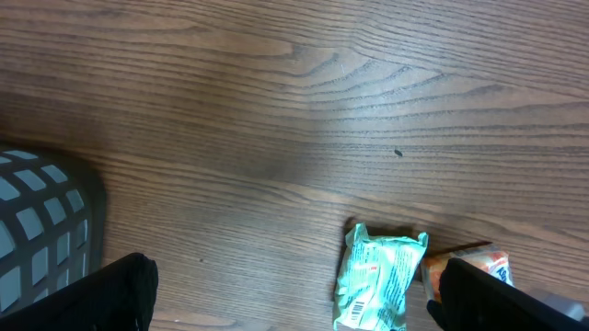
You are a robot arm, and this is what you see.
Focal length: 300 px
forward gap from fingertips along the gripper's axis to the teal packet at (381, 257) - 0.13m
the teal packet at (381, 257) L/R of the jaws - Right
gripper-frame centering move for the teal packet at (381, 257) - Right by 0.08m, down by 0.12m
